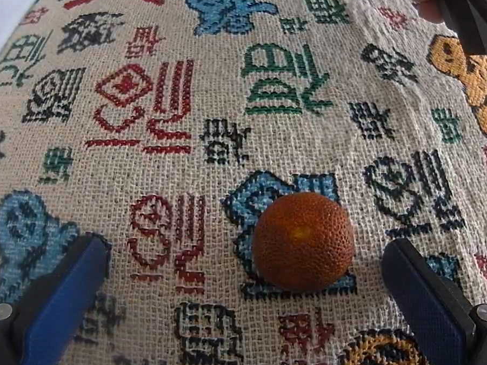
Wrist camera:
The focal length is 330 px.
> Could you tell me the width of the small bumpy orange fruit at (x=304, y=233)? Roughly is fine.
About 3 centimetres.
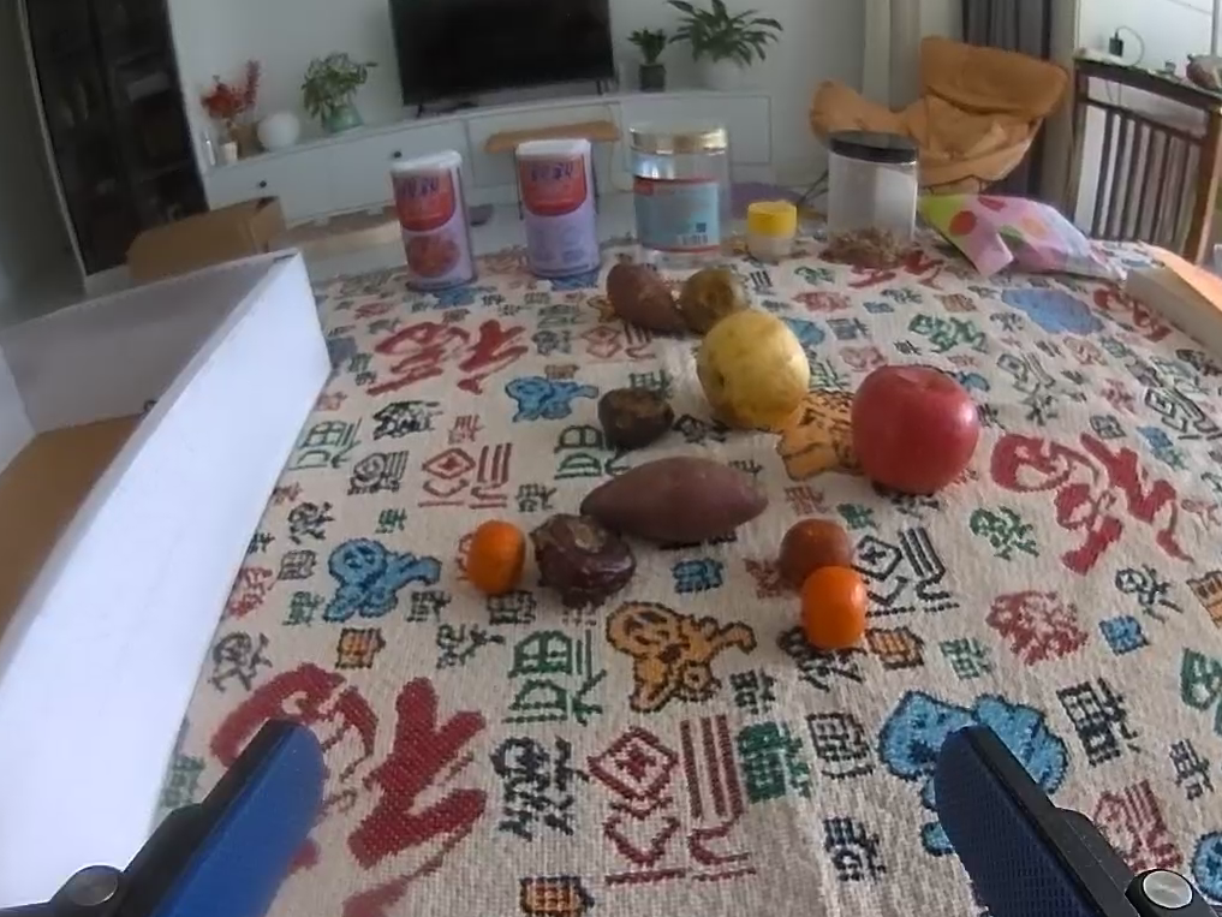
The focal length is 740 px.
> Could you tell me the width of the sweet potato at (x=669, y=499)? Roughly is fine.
About 4 centimetres.
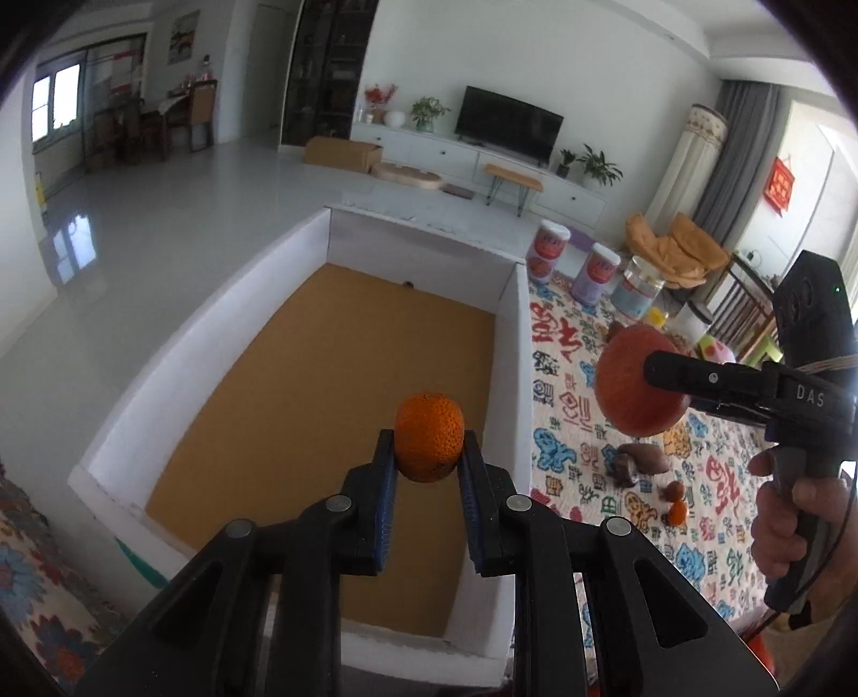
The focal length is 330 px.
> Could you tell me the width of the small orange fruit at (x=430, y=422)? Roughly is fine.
About 2 centimetres.
